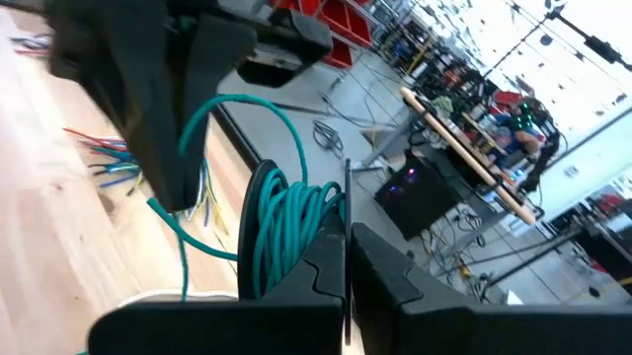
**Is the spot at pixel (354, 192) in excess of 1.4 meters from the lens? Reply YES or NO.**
YES

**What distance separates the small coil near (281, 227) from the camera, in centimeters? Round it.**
Close to 11 centimeters.

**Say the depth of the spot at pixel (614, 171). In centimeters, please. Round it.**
The depth is 341 centimeters.

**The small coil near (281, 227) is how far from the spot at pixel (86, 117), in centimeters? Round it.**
My estimate is 39 centimeters.

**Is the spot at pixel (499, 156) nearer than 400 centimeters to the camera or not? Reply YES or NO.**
YES

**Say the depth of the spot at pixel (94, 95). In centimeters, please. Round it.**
Around 14 centimeters.

